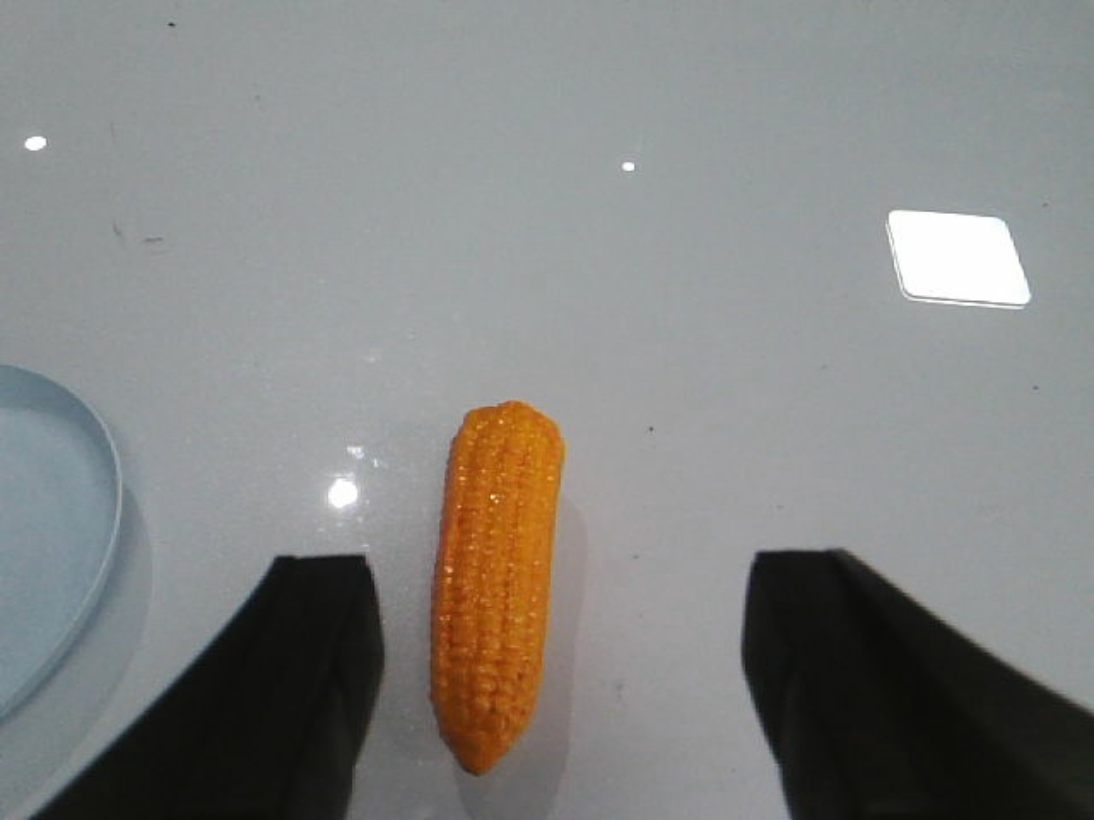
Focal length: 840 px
- grip width for the corn near (491,581): 4.0 cm
- the corn near (491,581) major axis length: 13.4 cm
- camera-to-corn near (491,581) distance: 29.1 cm
- distance between the corn near (491,581) and the plate near (58,456): 20.3 cm
